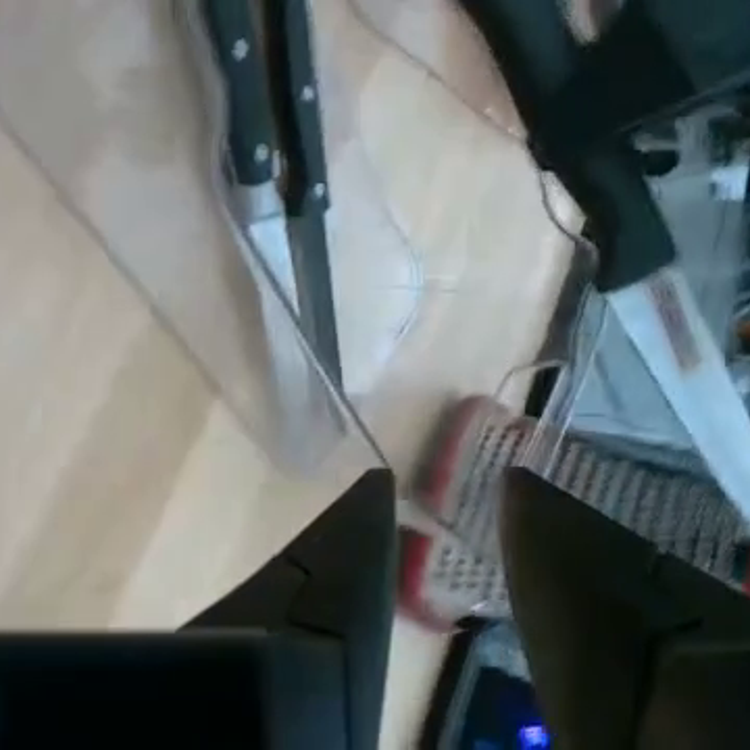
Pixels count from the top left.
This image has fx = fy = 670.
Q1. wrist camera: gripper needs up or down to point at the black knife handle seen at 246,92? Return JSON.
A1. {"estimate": "up"}

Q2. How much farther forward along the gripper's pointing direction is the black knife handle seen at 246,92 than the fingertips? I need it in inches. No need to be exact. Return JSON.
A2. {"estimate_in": 7}

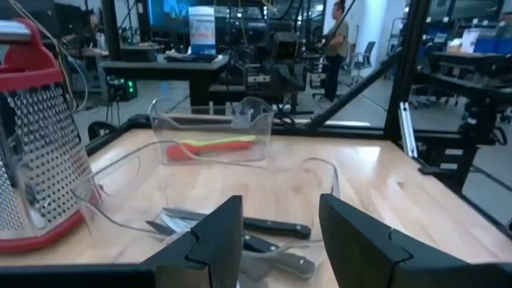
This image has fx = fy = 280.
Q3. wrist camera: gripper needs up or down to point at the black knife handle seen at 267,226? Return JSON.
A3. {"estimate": "down"}

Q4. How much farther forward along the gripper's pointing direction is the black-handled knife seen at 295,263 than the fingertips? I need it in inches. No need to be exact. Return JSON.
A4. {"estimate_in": 5}

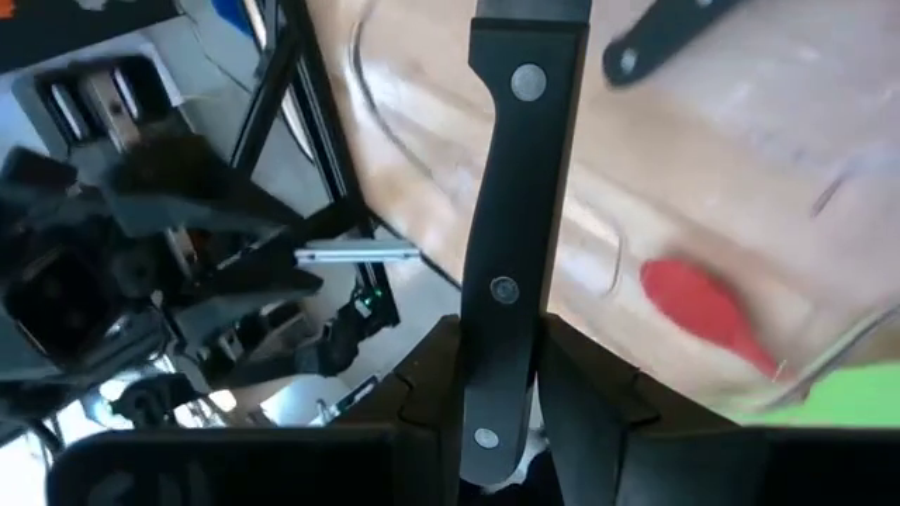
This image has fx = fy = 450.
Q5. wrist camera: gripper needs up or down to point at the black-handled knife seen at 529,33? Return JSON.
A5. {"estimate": "up"}

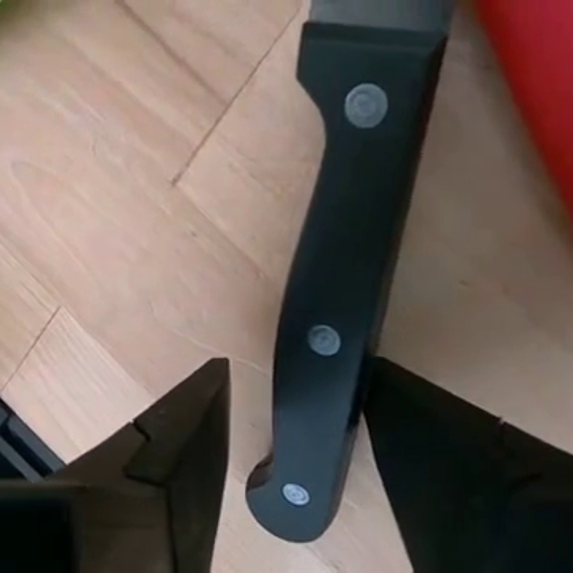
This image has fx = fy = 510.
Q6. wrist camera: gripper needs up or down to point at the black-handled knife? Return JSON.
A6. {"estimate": "up"}

